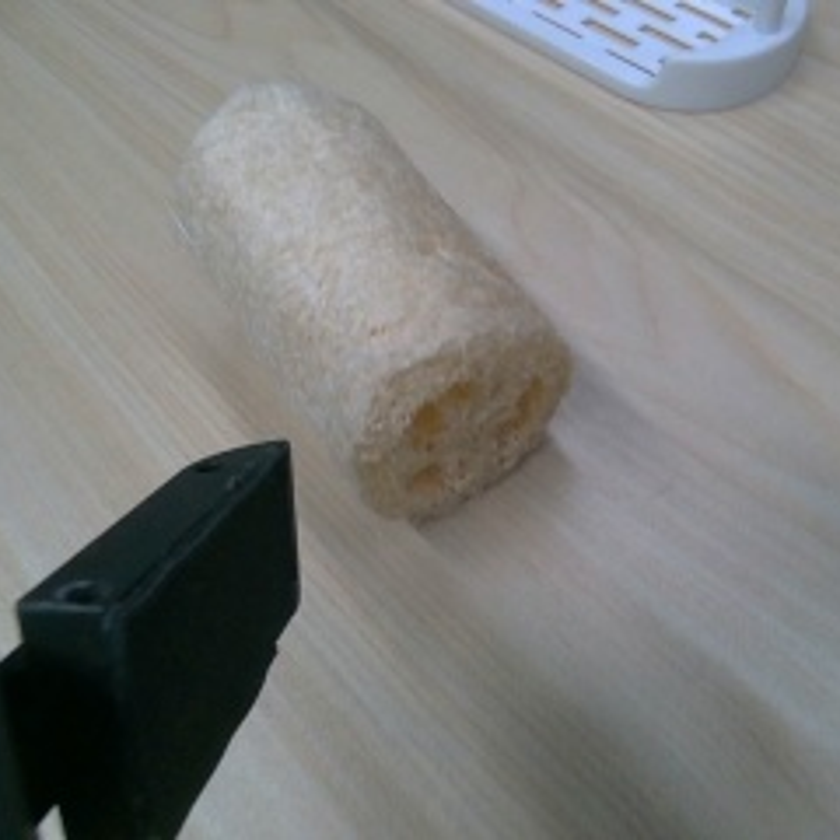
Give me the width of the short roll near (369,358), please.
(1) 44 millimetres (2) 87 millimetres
(1)
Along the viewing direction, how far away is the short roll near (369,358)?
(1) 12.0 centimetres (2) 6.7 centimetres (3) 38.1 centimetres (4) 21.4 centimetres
(1)
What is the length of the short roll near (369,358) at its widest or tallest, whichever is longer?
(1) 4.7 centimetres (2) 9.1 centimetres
(2)
